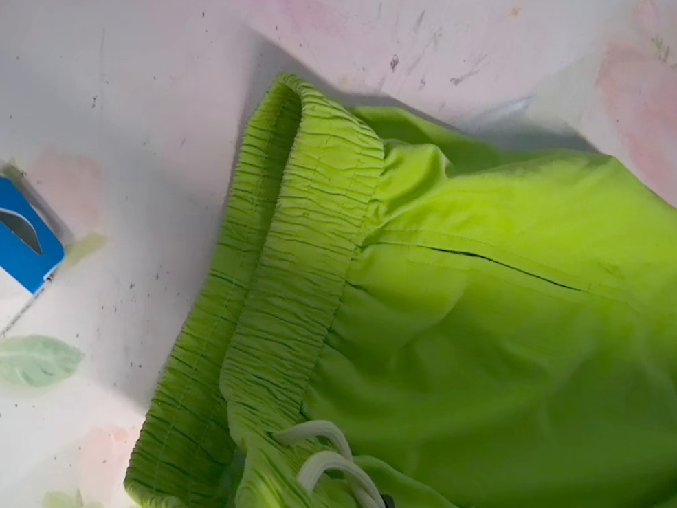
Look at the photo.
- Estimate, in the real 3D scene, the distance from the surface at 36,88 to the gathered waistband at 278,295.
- 154 mm.
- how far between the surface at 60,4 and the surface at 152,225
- 109 mm.
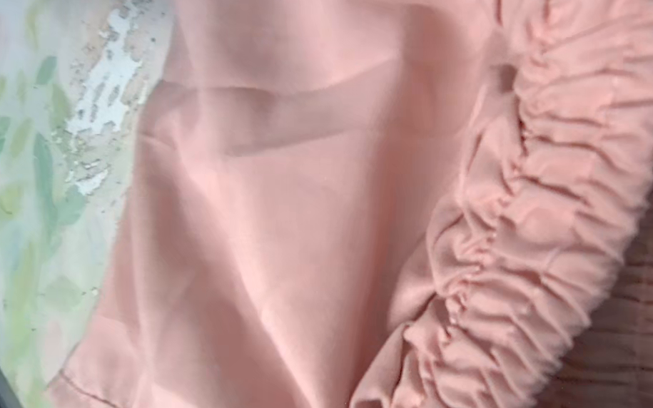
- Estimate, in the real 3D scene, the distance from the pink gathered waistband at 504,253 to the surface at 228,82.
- 112 mm.
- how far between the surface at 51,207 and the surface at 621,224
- 357 mm.
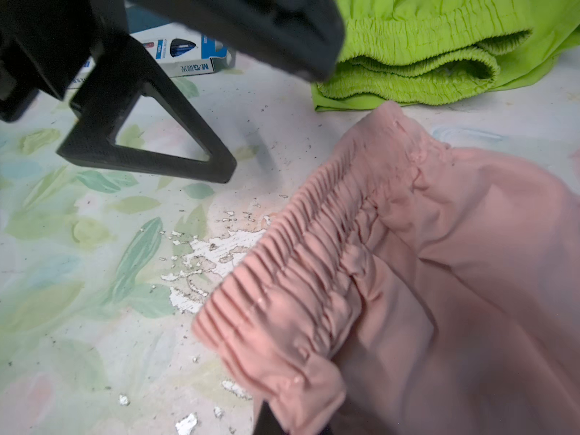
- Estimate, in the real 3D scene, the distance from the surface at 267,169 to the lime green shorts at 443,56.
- 187 mm.
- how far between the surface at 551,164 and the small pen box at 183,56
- 374 mm.
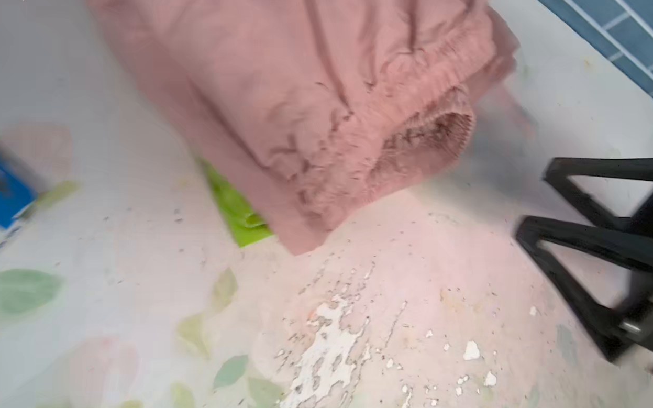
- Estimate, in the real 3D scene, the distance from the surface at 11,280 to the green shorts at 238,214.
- 132 mm.
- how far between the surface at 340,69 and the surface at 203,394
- 219 mm.
